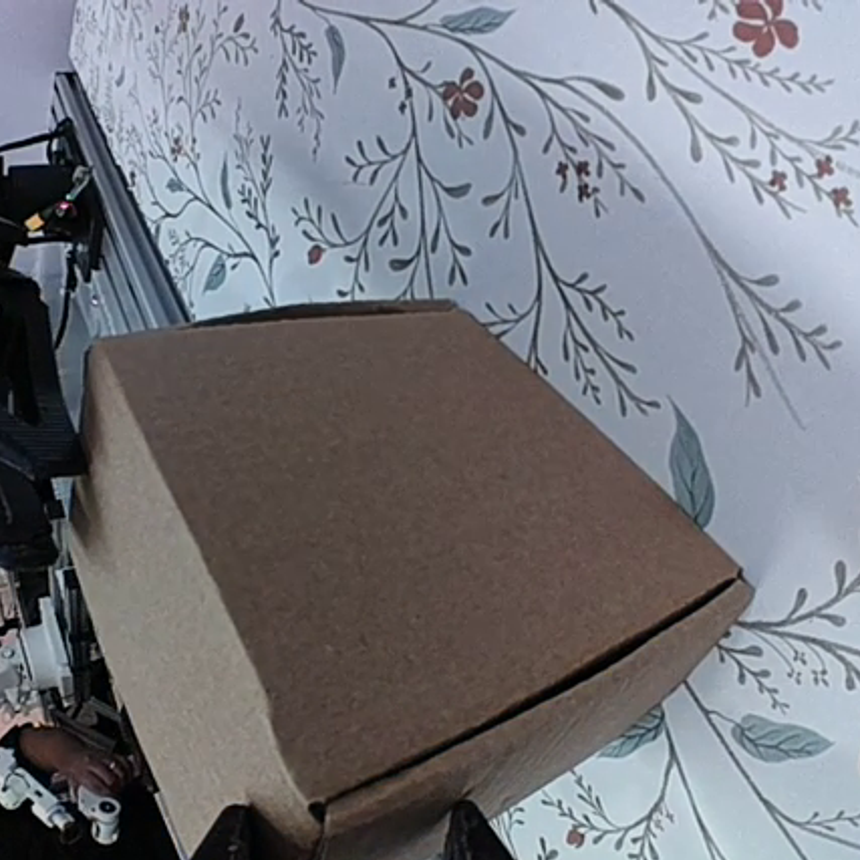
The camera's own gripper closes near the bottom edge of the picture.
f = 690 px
[INFO] forward fingertip travel left to the box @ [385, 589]: 2.1 centimeters
[INFO] horizontal and vertical end effector correction for the box: 0.5 centimeters right, 3.0 centimeters up
